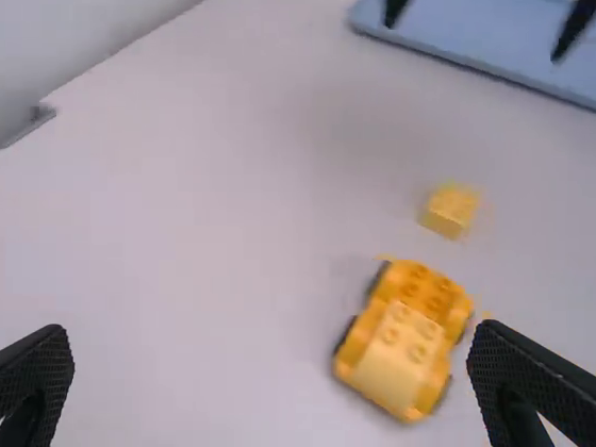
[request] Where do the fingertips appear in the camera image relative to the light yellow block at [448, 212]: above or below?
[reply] below
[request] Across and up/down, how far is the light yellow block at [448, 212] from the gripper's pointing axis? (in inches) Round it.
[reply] 5 to the right; 3 down
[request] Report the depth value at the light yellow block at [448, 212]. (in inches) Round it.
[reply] 12
